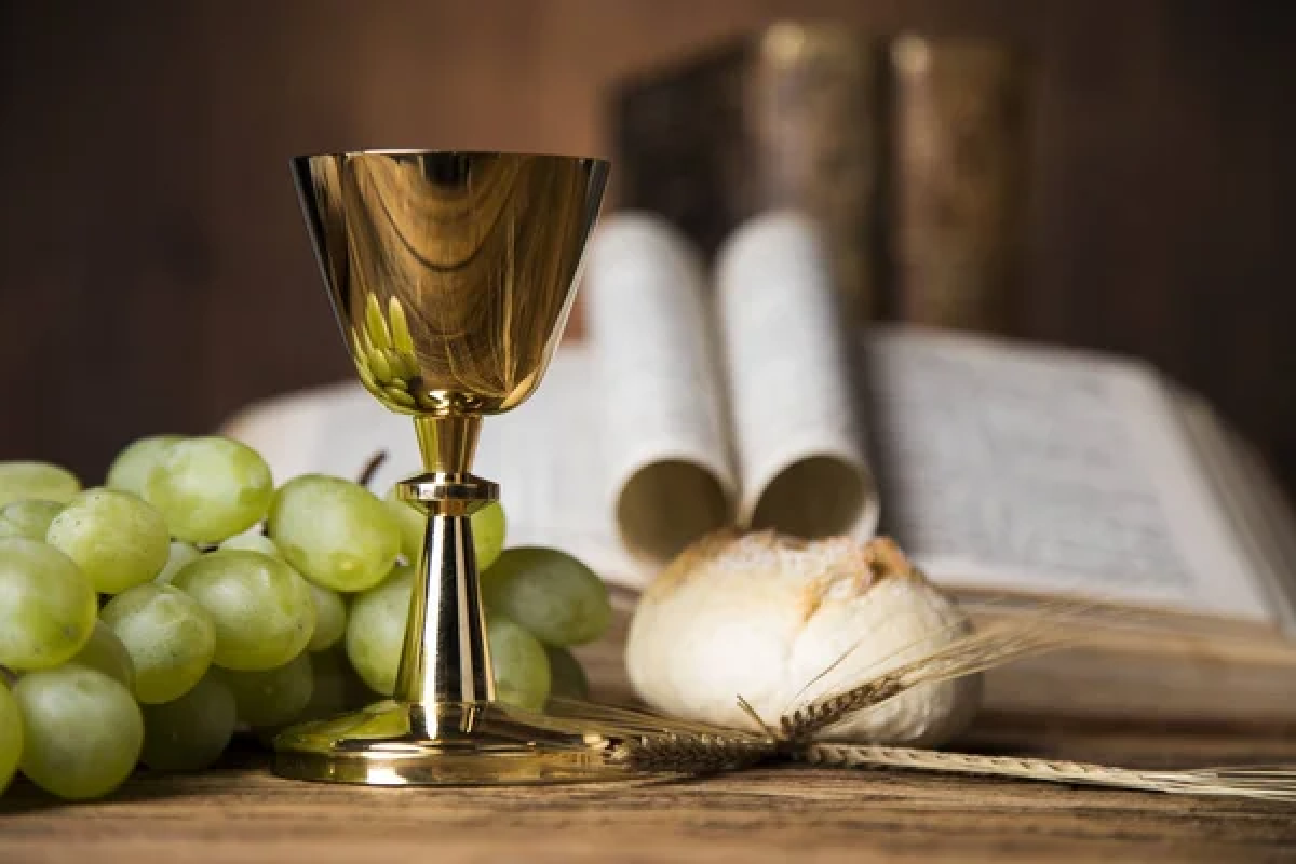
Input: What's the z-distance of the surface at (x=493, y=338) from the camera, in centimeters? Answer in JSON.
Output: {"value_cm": 63.2}
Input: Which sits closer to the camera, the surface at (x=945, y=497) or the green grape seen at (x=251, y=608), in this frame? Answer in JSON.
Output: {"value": "green grape seen at (x=251, y=608)"}
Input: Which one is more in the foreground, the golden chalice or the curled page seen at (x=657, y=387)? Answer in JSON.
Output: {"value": "golden chalice"}
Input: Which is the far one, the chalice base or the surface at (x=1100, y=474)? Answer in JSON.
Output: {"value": "surface at (x=1100, y=474)"}
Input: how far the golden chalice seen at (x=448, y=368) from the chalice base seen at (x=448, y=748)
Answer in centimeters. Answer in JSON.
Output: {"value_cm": 8.2}
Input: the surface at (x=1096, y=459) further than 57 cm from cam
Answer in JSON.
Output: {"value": true}
